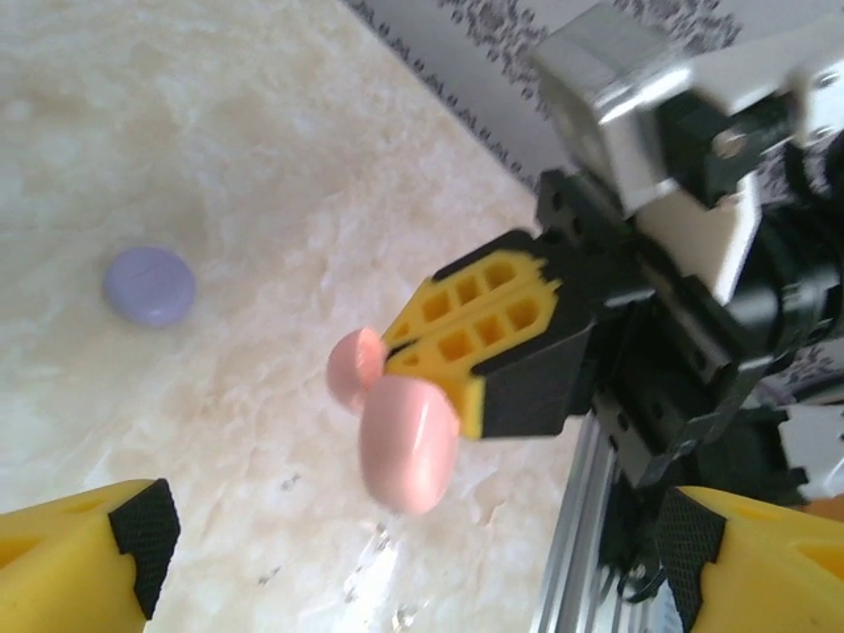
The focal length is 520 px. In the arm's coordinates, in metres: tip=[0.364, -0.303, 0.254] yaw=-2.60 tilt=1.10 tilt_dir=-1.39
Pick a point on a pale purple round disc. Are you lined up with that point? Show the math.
Pale purple round disc: at (150, 285)
Spot straight below the gripper: (154, 578)
Offset right in the image: about -0.043 m
Offset up in the image: about 0.150 m
Image right, in the arm's axes = (cos(yaw), sin(yaw)) = (cos(-2.60), sin(-2.60)) = (-0.857, -0.516)
Image up, in the arm's axes = (-sin(yaw), cos(yaw)) = (0.516, -0.857)
Move = offset right * image right + offset up * image up = -0.043 * (-0.857, -0.516) + 0.150 * (0.516, -0.857) = (0.114, -0.106) m
New position = tip + move = (0.364, -0.303) + (0.114, -0.106) = (0.478, -0.409) m
Distance to move = sqrt(0.114^2 + (-0.106)^2) = 0.156 m
Lined up (within 0.02 m)? 0.156 >= 0.02, so no
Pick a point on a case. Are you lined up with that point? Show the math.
Case: at (409, 442)
Spot straight below the gripper: (154, 578)
Offset right in the image: about 0.019 m
Offset up in the image: about 0.024 m
Image right, in the arm's axes = (cos(yaw), sin(yaw)) = (cos(-2.60), sin(-2.60)) = (-0.857, -0.516)
Image up, in the arm's axes = (-sin(yaw), cos(yaw)) = (0.516, -0.857)
Move = offset right * image right + offset up * image up = 0.019 * (-0.857, -0.516) + 0.024 * (0.516, -0.857) = (-0.004, -0.030) m
New position = tip + move = (0.364, -0.303) + (-0.004, -0.030) = (0.360, -0.333) m
Distance to move = sqrt((-0.004)^2 + (-0.030)^2) = 0.030 m
Lined up (within 0.02 m)? 0.030 >= 0.02, so no
